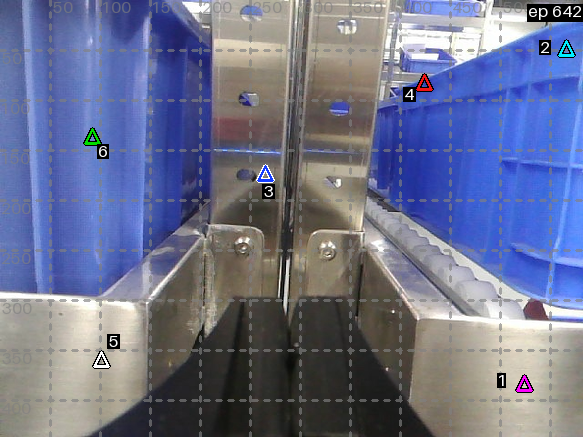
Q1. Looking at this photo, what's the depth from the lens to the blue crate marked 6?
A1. 22.1 centimeters

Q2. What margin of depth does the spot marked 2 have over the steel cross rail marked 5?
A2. 7.1 centimeters

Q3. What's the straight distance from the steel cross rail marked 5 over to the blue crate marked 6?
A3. 10.6 centimeters

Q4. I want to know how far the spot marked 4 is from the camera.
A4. 51.0 centimeters

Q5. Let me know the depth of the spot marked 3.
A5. 28.9 centimeters

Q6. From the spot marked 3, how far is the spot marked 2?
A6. 18.3 centimeters

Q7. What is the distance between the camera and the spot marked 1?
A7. 18.7 centimeters

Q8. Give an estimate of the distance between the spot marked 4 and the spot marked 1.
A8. 38.8 centimeters

